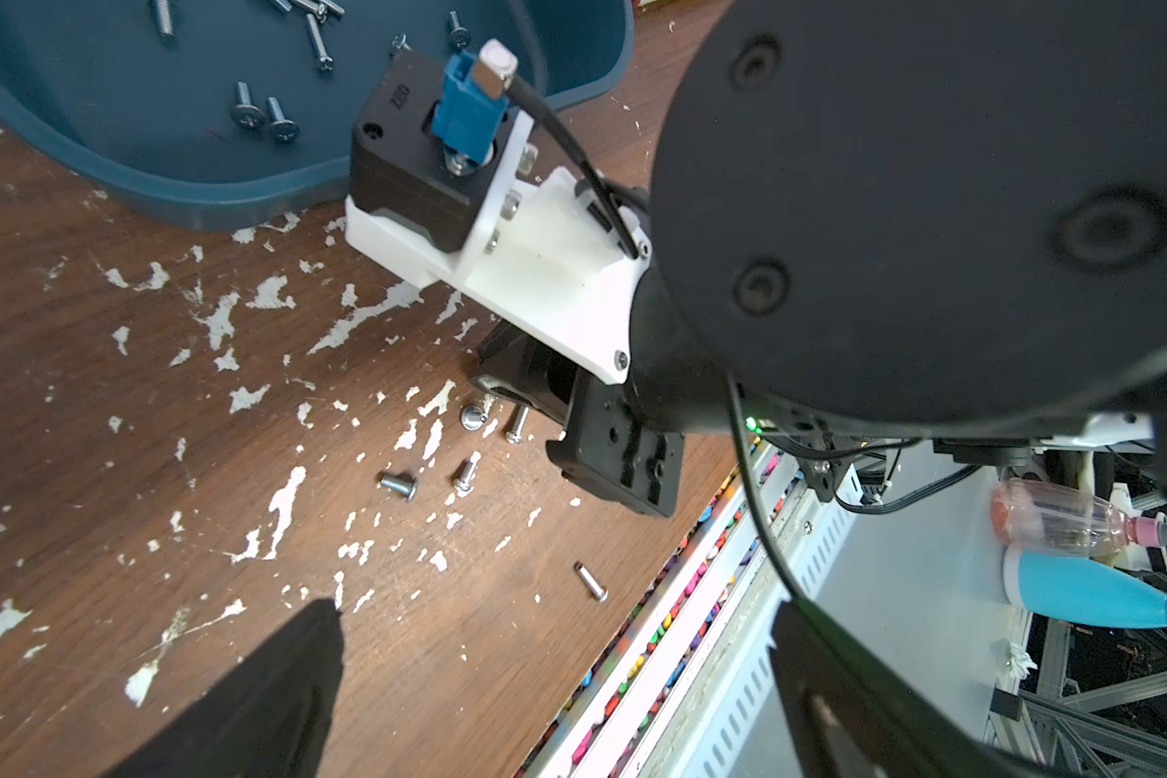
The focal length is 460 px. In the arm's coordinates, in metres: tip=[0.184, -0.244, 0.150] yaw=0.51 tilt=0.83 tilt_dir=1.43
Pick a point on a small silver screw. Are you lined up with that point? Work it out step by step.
Small silver screw: at (393, 482)
Spot straight below the gripper: (385, 523)
Offset right in the image ≈ 0.001 m
Offset up in the image ≈ 0.017 m
Image right, in the arm's axes = (cos(yaw), sin(yaw)) = (cos(0.51), sin(0.51)) = (0.873, 0.488)
Image up, in the arm's axes = (-sin(yaw), cos(yaw)) = (-0.488, 0.873)
Move = offset right × image right + offset up × image up = 0.001 × (0.873, 0.488) + 0.017 × (-0.488, 0.873) = (-0.007, 0.015) m
Goal = tip + move = (0.184, -0.244) + (-0.007, 0.015) = (0.177, -0.229) m
Length of the move = √((-0.007)² + 0.015²) = 0.017 m
Lined up (within 0.02 m)? 0.017 < 0.02, so yes
